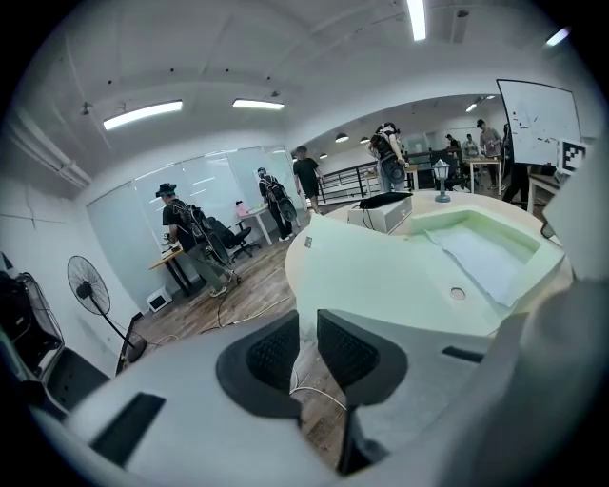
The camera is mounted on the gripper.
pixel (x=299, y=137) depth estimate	3907 mm
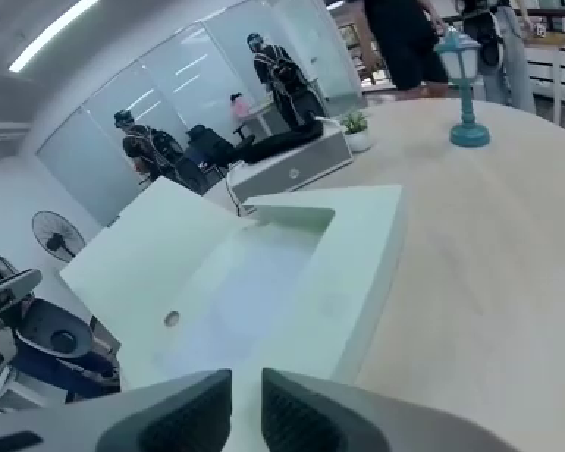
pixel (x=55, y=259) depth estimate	1893 mm
